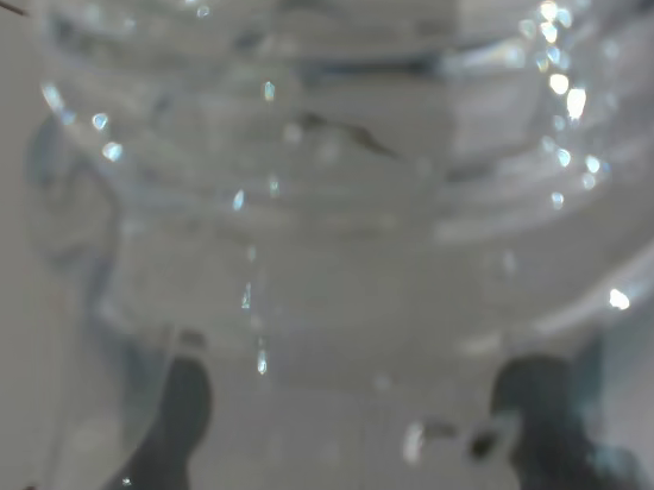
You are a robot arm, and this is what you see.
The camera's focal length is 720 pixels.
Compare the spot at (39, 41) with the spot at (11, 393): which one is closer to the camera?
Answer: The spot at (11, 393)
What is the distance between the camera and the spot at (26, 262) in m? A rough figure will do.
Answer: 0.30 m
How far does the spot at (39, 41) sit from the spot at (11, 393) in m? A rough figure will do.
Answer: 0.15 m
